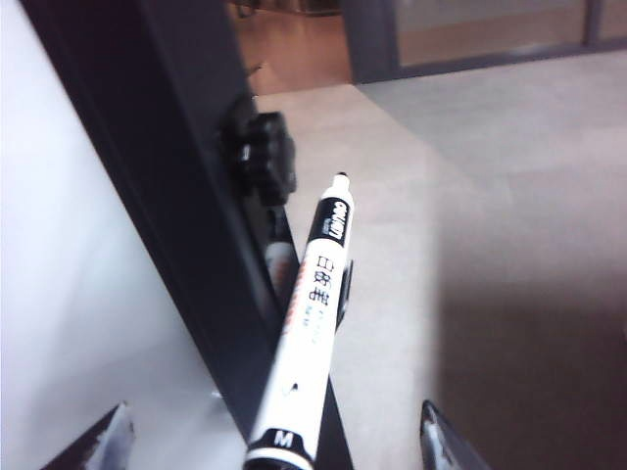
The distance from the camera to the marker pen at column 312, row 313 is 0.13 m.
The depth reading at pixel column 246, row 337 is 0.14 m.
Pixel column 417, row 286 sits 1.34 m from the camera.
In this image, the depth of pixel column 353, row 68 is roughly 2.49 m.
